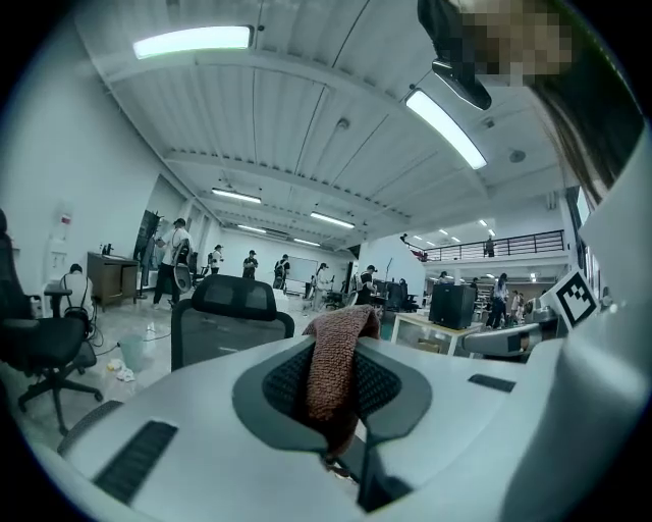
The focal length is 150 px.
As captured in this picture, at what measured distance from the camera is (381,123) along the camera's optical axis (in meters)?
1.431

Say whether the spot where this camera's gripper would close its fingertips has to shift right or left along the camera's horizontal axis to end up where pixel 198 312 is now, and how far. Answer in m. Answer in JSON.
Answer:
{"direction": "left", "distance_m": 0.550}

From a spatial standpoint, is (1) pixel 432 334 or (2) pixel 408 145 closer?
(2) pixel 408 145

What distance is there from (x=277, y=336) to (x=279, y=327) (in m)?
0.042

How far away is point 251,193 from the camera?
3716 mm

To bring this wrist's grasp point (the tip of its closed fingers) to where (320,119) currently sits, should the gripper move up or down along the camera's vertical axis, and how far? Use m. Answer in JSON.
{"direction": "up", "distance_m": 1.808}

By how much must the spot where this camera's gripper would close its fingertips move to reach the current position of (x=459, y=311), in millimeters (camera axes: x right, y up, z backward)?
(1507, -526, -1274)

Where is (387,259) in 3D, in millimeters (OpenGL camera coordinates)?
(2039, 37, -4956)

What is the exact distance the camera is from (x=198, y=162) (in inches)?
83.88

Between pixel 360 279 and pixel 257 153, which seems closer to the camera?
pixel 257 153

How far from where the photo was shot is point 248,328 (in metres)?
0.590

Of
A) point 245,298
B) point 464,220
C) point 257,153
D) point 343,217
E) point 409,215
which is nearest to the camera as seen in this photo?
point 245,298

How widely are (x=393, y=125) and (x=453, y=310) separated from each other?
2.304 metres

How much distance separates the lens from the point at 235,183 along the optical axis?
3233 mm

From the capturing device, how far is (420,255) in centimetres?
518.0

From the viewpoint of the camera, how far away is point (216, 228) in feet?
15.579

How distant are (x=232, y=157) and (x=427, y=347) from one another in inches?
190.84

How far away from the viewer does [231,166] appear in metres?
2.358

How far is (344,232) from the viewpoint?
5.245 m

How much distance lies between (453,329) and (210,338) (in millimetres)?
2182

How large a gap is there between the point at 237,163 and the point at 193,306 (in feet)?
9.775

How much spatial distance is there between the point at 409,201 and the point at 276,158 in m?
2.744

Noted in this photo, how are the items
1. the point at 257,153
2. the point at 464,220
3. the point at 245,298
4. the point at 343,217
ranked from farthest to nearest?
the point at 343,217
the point at 464,220
the point at 257,153
the point at 245,298

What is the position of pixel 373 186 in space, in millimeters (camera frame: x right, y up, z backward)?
(894, 1429, -2719)

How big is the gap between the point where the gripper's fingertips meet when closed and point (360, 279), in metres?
3.623

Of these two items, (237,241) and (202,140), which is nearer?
(202,140)

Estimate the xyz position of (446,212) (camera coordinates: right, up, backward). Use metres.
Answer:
(2.651, 1.063, -2.824)
